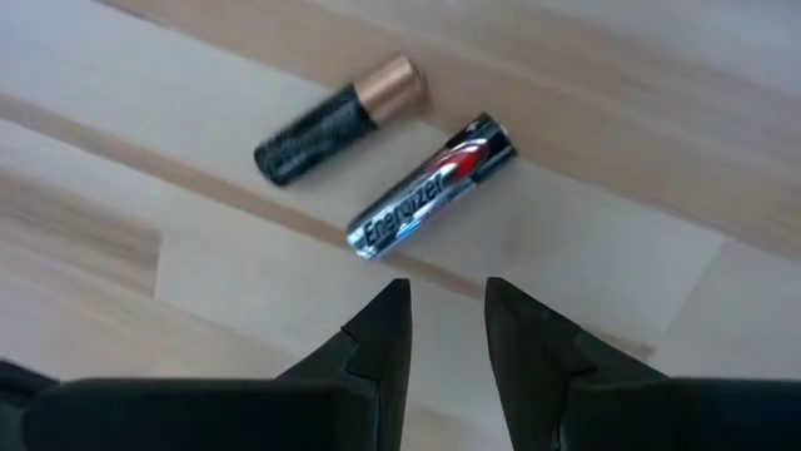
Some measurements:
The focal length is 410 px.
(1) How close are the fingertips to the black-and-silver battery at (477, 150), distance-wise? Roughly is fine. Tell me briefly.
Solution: Something like 4 cm.
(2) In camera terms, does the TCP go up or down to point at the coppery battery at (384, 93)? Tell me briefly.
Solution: Shift up.
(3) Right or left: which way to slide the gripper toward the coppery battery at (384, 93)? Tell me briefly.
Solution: Going by the photo, left.
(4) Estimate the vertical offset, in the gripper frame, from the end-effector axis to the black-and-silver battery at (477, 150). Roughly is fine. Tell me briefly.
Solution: It's 4 cm up.
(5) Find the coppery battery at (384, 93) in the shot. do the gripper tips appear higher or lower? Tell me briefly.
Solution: The gripper tips are lower in the shot.
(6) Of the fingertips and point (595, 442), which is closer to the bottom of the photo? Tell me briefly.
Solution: Point (595, 442) is nearer the bottom of the photo than the fingertips.
